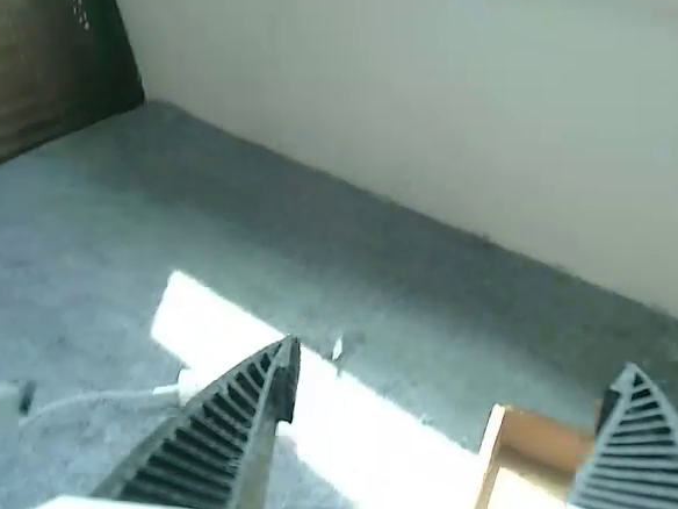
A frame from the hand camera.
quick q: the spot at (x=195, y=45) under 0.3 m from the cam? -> no
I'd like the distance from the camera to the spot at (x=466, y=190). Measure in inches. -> 17.6 in
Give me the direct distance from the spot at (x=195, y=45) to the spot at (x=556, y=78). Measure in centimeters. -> 36.2 cm
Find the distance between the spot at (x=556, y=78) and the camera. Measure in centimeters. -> 34.3 cm
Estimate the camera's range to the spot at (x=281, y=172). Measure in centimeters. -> 51.5 cm
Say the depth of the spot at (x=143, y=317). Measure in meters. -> 0.388 m
